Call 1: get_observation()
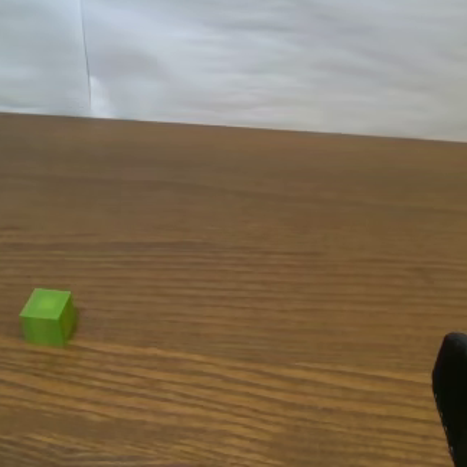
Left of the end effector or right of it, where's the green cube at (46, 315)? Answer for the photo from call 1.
left
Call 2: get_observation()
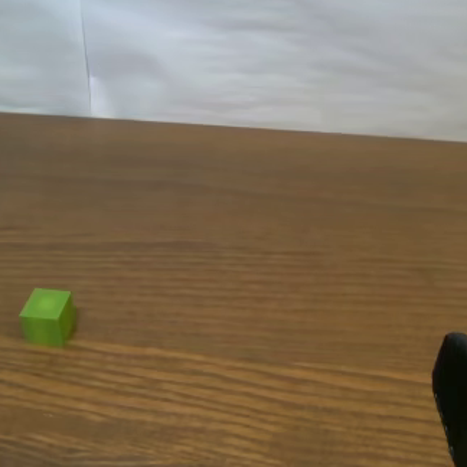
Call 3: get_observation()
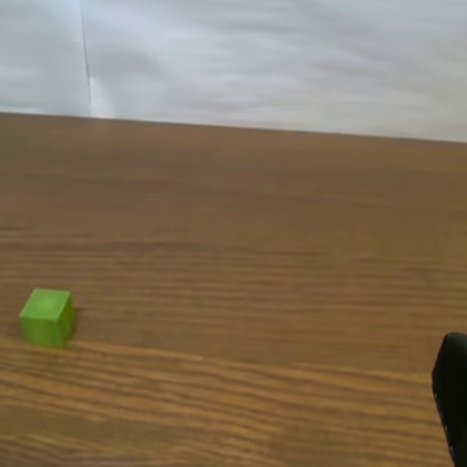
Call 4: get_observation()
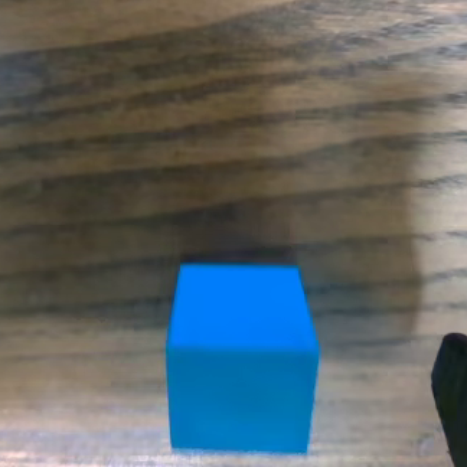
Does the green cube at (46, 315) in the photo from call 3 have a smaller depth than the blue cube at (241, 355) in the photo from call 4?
No
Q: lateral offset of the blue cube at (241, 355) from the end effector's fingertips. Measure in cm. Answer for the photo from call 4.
0.7 to the right
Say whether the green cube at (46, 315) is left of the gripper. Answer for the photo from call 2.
Yes
